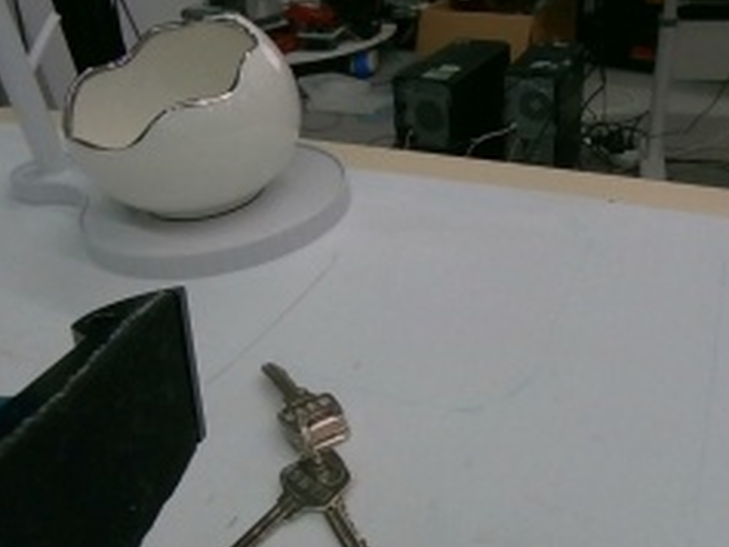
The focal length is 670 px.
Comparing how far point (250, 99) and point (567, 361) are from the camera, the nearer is point (567, 361).
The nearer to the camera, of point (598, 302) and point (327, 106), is point (598, 302).
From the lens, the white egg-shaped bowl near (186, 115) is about 35.5 cm away.
